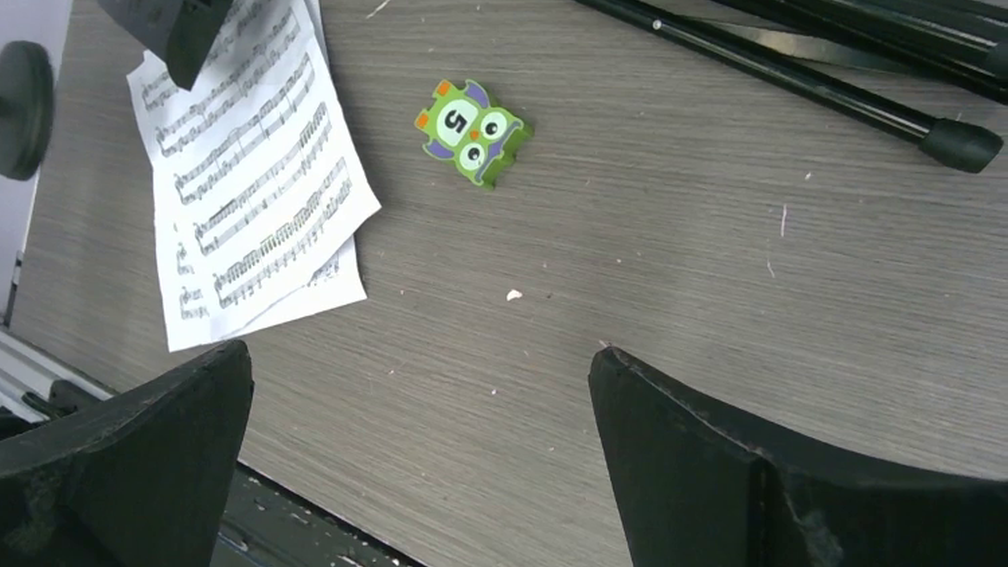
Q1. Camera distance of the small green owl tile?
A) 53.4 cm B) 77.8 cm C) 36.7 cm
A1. C)

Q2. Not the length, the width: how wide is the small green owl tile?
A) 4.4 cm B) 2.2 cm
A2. A)

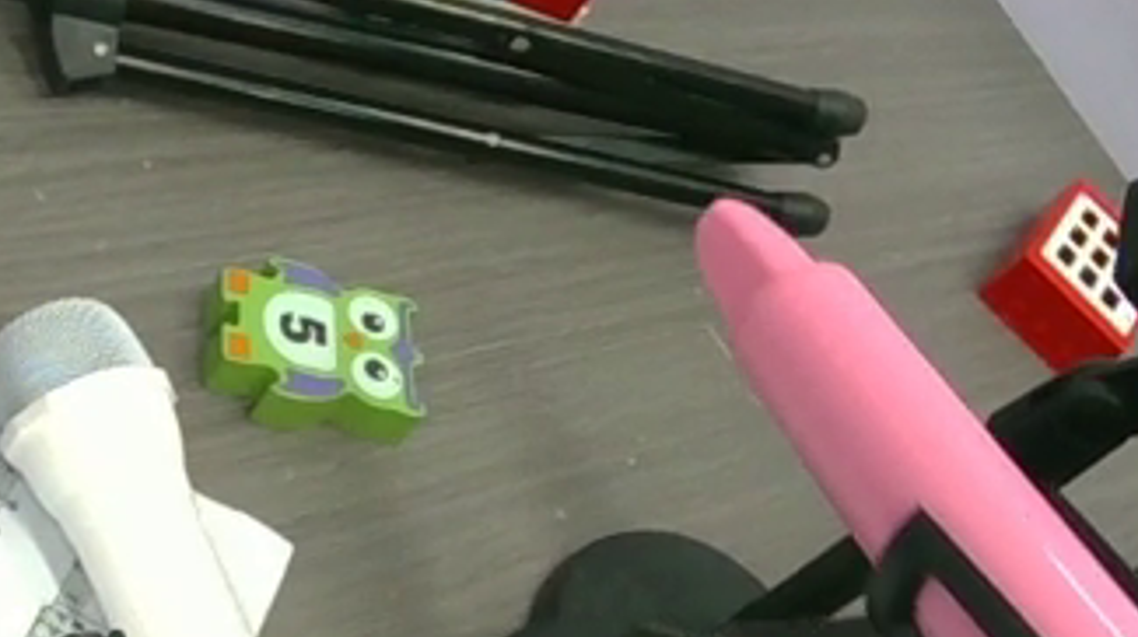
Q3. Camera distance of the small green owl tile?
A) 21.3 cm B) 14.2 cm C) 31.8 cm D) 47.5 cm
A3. D)

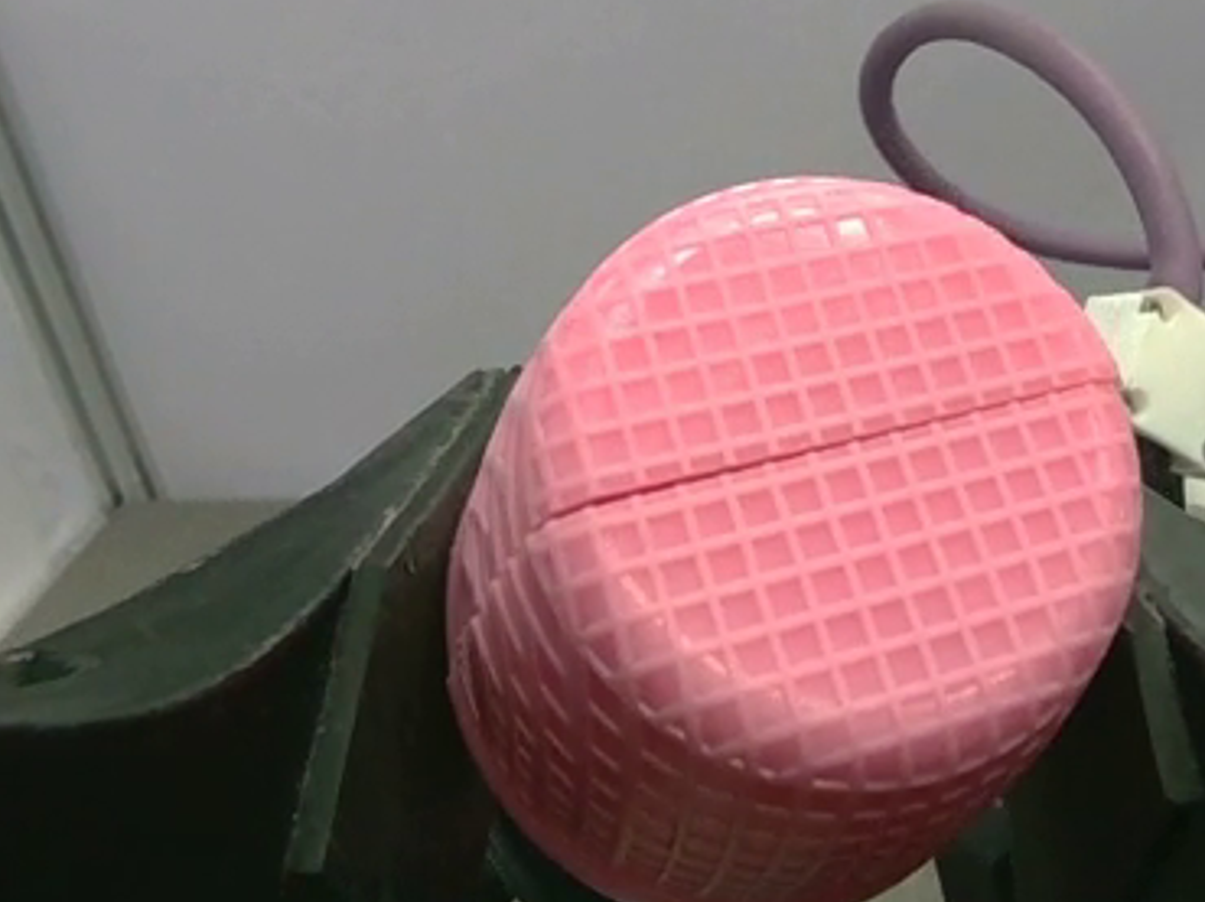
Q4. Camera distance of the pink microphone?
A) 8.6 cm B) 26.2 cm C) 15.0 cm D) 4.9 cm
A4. A)

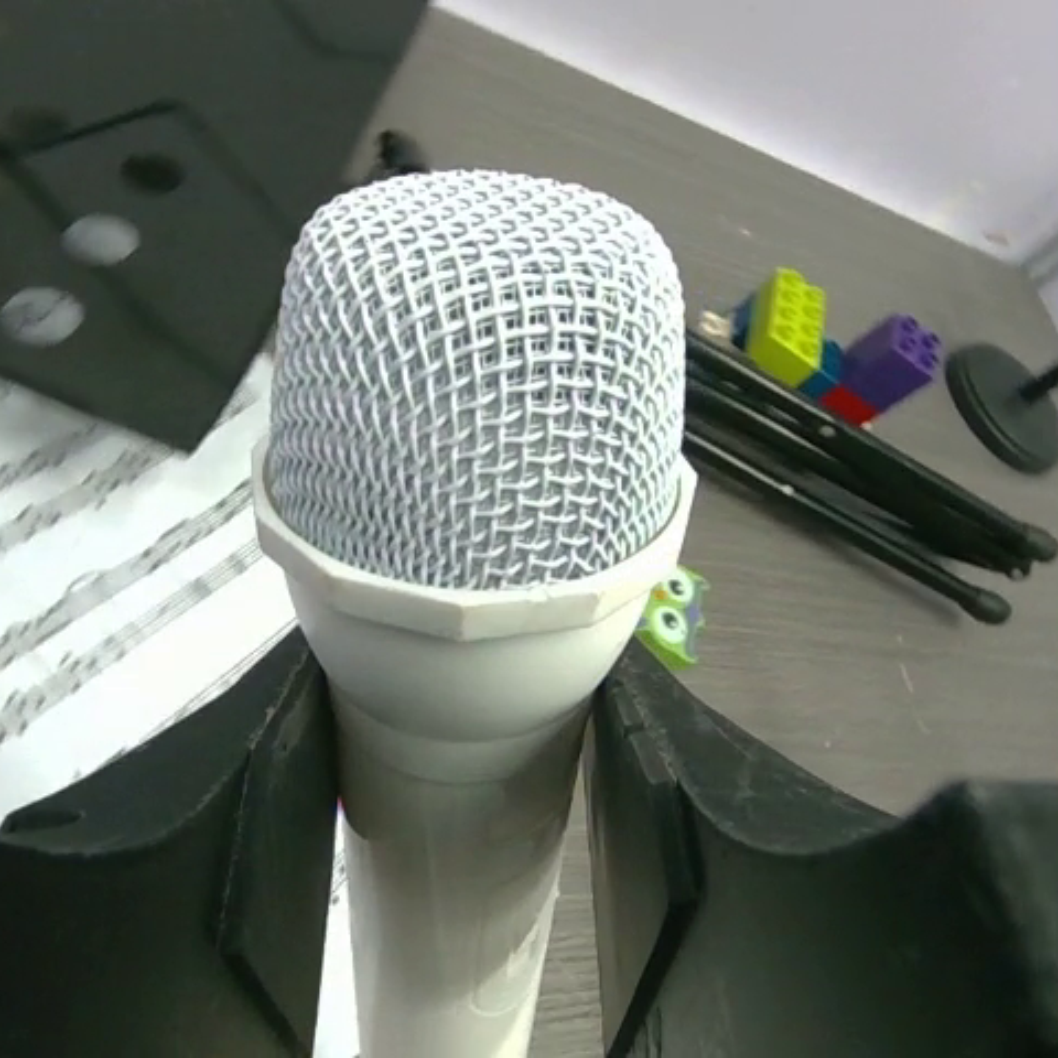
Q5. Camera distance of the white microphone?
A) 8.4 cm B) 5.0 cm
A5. A)

